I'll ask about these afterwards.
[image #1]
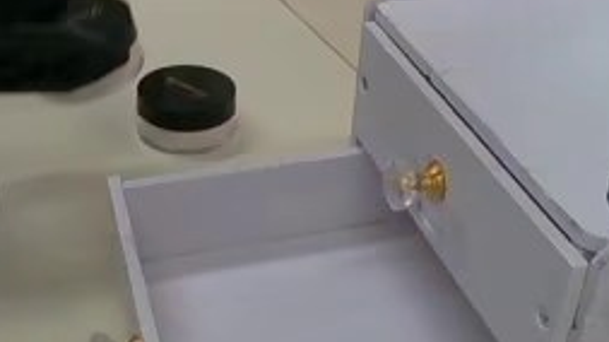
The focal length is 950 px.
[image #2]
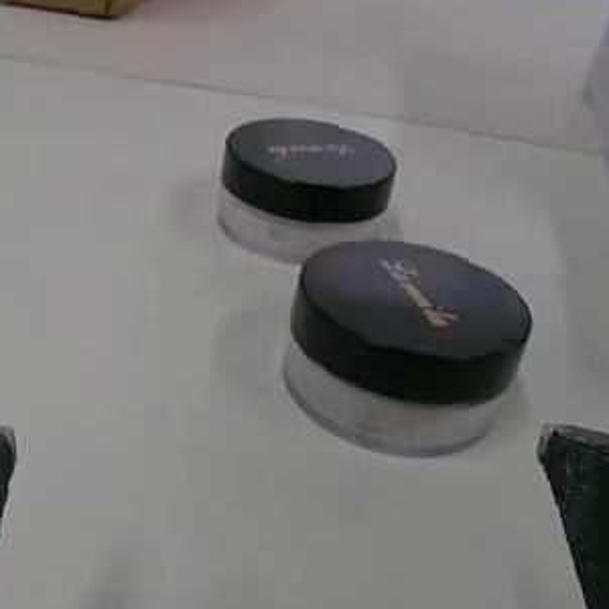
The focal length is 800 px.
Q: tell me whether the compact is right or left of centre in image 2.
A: right
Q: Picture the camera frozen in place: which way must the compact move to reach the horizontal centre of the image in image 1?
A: right
